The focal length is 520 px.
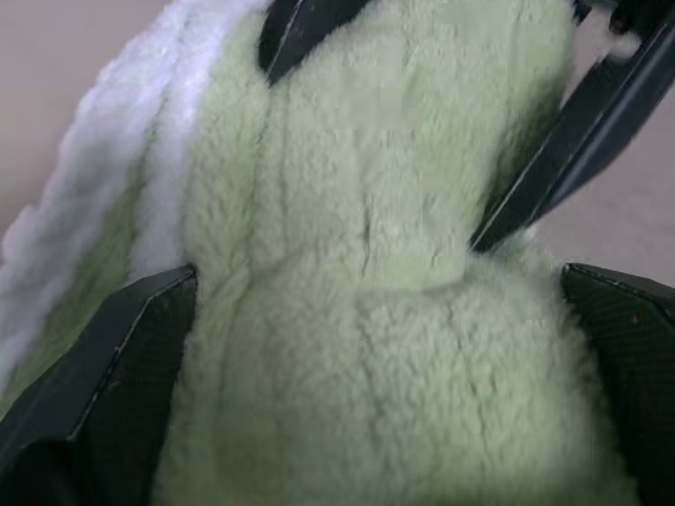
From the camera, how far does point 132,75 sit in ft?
0.41

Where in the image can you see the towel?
(379, 313)

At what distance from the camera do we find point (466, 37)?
116mm

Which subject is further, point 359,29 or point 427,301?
point 359,29

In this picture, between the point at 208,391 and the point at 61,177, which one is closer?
the point at 208,391

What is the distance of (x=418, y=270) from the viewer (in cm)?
8.9

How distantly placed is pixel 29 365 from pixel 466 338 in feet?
0.25

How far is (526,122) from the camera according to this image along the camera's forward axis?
11.3 centimetres

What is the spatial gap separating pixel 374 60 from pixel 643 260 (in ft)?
0.29

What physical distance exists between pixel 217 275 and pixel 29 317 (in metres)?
0.04

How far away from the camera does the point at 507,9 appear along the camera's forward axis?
115 millimetres

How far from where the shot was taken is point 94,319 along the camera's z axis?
7.5cm

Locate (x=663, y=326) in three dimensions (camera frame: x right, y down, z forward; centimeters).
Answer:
(4.4, 1.0, 7.0)

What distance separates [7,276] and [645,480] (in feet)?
0.38

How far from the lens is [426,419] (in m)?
0.07

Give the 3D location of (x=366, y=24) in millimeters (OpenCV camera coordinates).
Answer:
(7, -55, 123)

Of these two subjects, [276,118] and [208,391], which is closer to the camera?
[208,391]

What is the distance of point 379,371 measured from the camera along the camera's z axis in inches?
2.89
